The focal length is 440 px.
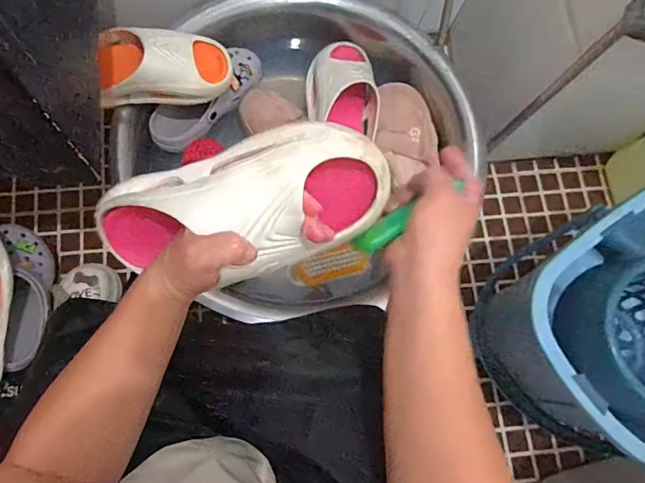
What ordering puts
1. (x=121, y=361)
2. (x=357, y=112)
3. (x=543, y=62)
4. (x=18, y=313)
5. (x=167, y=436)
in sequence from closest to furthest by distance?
(x=121, y=361)
(x=167, y=436)
(x=18, y=313)
(x=543, y=62)
(x=357, y=112)

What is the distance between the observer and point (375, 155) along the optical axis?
0.324m

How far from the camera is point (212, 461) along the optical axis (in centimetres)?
37.6

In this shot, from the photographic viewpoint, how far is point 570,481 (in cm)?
81.1

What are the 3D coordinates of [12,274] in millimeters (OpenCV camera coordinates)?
(-456, 48, 580)

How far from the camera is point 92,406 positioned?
0.307 metres

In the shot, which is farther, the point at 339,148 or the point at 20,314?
the point at 20,314

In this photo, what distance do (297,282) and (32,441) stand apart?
0.493m

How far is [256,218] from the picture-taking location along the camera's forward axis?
12.41 inches

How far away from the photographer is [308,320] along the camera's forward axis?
503 mm

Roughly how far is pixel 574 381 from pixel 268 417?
0.362 m

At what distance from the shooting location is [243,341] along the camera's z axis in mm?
443

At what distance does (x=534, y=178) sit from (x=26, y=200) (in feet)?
3.280

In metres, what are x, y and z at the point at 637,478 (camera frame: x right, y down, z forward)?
(0.479, 0.369, 0.731)

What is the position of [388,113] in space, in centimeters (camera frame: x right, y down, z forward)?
(11.2, -22.8, 82.3)

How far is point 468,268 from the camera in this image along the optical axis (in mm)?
872

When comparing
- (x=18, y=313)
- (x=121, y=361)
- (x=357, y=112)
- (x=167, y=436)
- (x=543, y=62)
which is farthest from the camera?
(x=357, y=112)

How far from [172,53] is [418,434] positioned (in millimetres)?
619

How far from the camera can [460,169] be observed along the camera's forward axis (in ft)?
1.394

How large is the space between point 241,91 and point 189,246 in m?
0.556

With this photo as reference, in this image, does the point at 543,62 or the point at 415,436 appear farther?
the point at 543,62

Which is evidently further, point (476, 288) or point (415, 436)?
point (476, 288)

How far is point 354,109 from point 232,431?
0.616 m
